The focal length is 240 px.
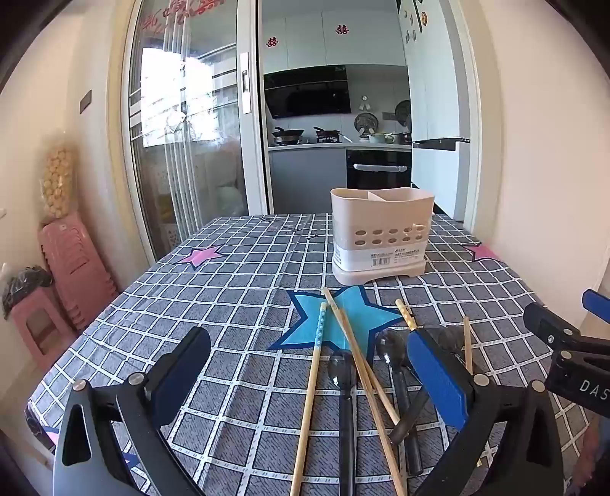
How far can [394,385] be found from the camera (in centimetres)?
18.9

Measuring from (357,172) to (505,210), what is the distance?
1.60 meters

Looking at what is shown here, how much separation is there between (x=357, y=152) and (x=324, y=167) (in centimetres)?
32.3

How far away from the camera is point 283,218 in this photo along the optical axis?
0.68 metres

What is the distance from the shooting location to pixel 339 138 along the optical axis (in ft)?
6.73

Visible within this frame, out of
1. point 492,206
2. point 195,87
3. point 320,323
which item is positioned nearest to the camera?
point 320,323

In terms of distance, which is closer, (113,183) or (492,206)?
(492,206)

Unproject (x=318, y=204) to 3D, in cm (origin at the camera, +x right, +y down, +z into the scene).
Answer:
(10.3, -52.7, 214.5)

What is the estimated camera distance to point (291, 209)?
222.8 cm

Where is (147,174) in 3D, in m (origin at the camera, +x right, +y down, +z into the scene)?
(-0.696, -0.378, 0.801)

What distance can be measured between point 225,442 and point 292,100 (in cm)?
272.8

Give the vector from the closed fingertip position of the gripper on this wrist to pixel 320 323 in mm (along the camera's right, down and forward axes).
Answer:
(16, 39, 142)

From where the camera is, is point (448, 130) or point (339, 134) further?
point (339, 134)

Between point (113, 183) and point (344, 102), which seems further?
point (344, 102)

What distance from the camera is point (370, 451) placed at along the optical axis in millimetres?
134

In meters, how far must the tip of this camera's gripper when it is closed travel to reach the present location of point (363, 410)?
0.11

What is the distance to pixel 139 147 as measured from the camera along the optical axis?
743 millimetres

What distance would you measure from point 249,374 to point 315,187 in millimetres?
2024

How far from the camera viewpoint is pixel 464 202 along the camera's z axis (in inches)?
25.07

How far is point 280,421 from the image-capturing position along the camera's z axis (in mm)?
166

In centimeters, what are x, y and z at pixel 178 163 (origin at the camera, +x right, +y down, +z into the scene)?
(-49.1, -37.1, 74.3)

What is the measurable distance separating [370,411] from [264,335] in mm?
147

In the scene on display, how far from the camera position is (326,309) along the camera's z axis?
30.3 centimetres

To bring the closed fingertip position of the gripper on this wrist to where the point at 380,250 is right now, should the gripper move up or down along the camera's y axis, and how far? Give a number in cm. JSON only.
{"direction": "up", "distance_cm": 5.0}

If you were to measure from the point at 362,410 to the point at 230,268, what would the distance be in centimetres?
33.3

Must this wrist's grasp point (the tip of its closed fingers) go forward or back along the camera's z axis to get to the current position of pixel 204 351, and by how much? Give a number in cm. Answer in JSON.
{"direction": "back", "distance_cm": 3.8}

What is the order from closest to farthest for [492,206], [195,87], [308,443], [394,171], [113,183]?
[308,443] → [492,206] → [195,87] → [113,183] → [394,171]
